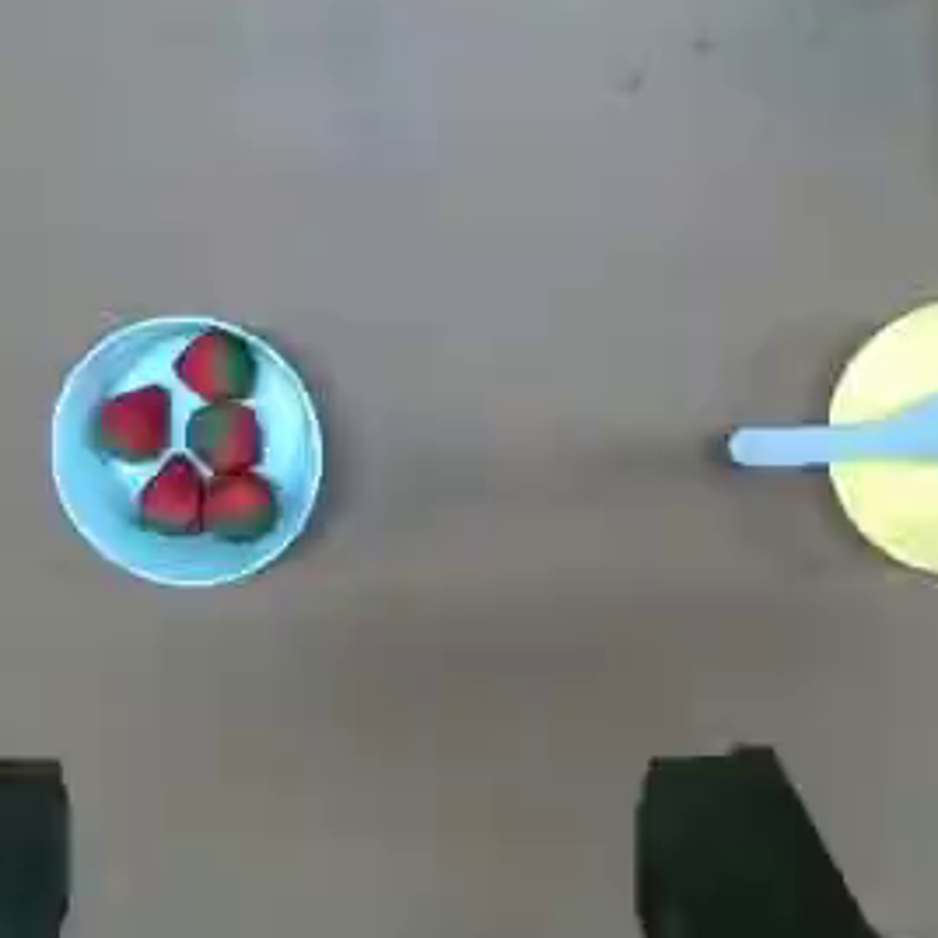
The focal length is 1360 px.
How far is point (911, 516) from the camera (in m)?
0.608
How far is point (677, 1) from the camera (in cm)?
60.6
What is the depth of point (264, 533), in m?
0.606
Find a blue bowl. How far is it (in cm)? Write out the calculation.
Location: (99, 491)
Edge pixels: (187, 316), (187, 586)
Apparent size = 586 - 316 = 270 px
Physical size ~ 12.1 cm
Depth = focal length * physical size / apparent size = 1360 * 12.1 / 270 = 60.9 cm
